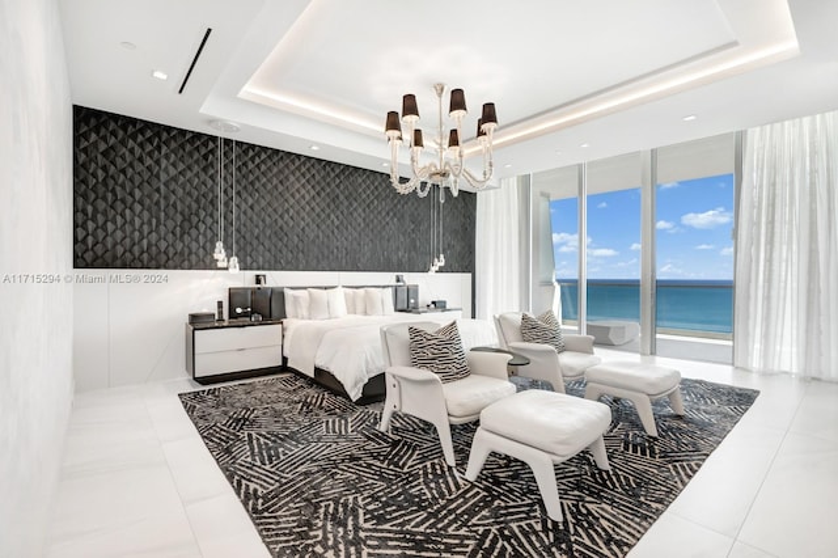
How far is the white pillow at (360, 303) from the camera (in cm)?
578.1
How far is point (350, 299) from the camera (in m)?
5.742
